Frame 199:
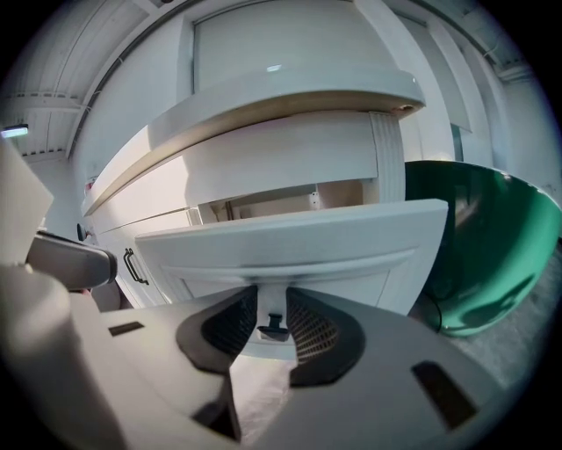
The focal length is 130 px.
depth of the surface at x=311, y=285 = 9.8 cm
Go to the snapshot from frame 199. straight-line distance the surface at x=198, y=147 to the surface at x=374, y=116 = 23.6 cm
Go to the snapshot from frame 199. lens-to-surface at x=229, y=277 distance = 10.4 cm
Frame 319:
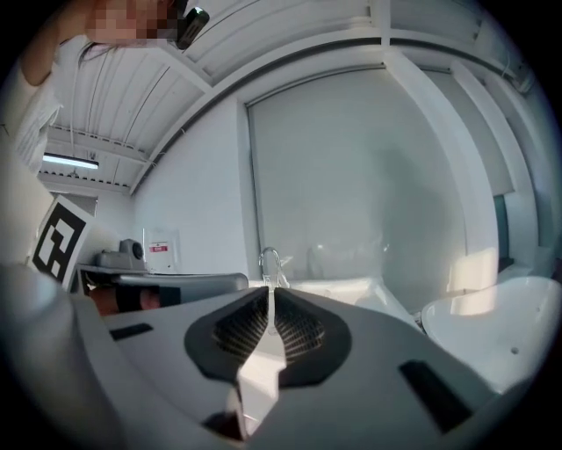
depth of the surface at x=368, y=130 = 67.1 cm
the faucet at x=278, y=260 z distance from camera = 66.7 cm
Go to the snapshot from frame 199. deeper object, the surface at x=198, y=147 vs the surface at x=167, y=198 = The surface at x=167, y=198
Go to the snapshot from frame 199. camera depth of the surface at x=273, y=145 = 14.4 cm
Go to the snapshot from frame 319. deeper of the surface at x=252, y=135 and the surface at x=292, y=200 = The surface at x=252, y=135
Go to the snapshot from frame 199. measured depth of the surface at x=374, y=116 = 11.6 cm
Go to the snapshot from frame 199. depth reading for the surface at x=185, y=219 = 19.4 cm
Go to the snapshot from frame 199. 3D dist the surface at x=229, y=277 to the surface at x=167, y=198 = 18.3 cm
